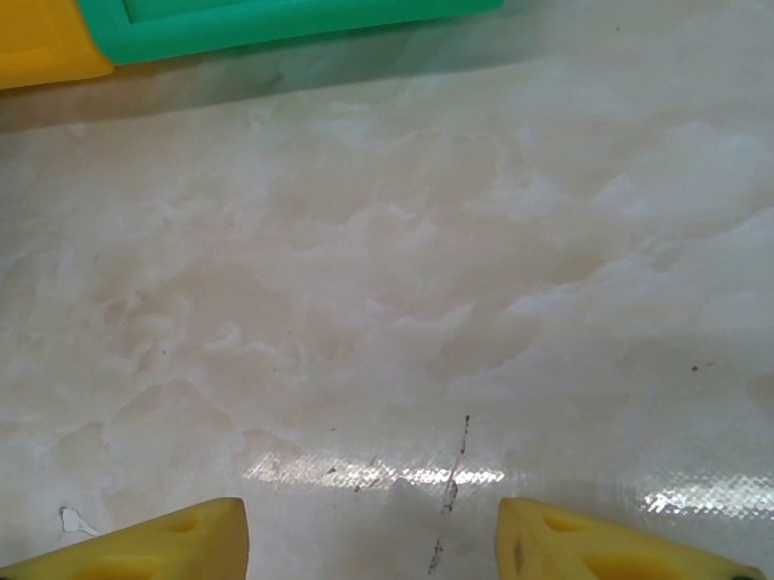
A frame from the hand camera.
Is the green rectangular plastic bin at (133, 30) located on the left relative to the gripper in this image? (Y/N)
Y

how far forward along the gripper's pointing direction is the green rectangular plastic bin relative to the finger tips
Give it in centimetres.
10.6

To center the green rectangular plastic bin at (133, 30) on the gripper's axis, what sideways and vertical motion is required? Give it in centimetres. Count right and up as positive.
[-6.9, 8.4]

